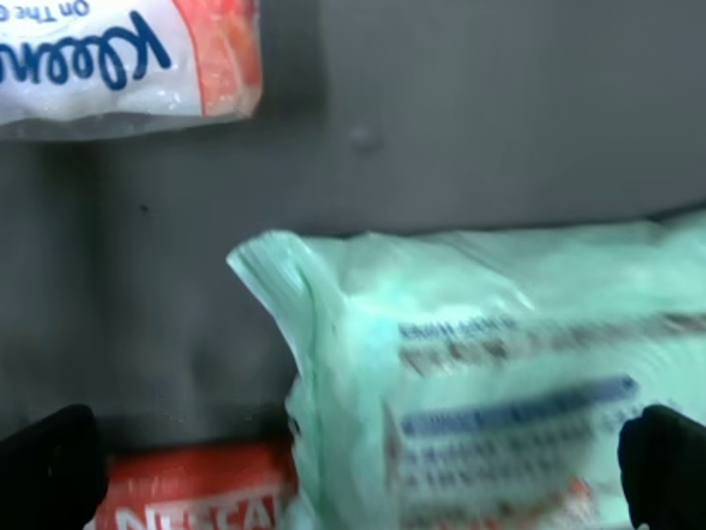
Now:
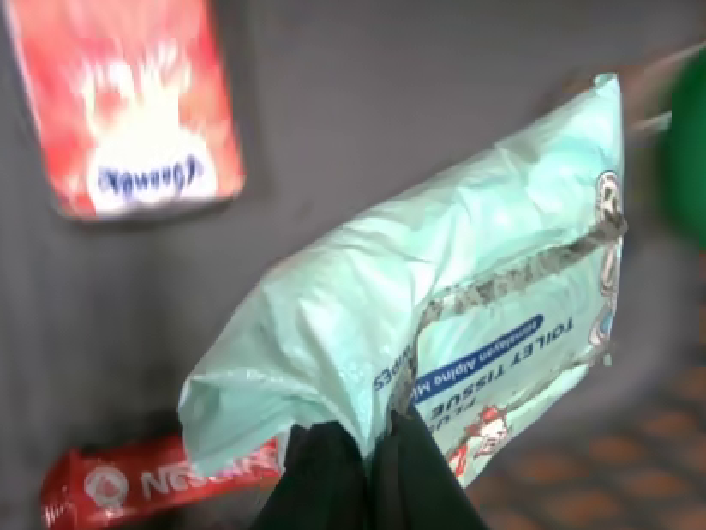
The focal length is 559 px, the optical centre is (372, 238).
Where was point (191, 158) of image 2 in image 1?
[139, 23]
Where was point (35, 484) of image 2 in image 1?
out of view
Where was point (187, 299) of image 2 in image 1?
[148, 275]
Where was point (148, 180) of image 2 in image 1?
[38, 61]
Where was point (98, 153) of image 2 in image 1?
out of view
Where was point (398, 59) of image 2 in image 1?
out of view
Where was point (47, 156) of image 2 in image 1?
out of view
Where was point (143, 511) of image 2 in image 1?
out of view
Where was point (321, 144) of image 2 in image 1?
[425, 28]
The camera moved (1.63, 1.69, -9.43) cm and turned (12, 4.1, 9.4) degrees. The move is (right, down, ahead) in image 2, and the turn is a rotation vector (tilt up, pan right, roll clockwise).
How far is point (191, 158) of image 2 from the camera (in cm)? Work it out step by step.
Same point in image 1: (139, 23)
Lens distortion: small
With the camera's turn undone = (139, 23) rotated by (-12, -4.1, -9.4) degrees = (81, 186)
Disparity in x = 81 - 191 = -110 px
Pixels from centre = 81 - 372 = -291 px
Depth = (focal length * move right - pixels from centre * move ahead) / disparity = (559 * 1.63 - (-291) * (-9.43)) / (-110) = (911.17 - 2744.13) / (-110) = -1832.96 / (-110) = 16.7 cm
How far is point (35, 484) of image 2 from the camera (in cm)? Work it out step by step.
Same point in image 1: out of view, so can't triangulate
Depth ≈ 19.5 cm
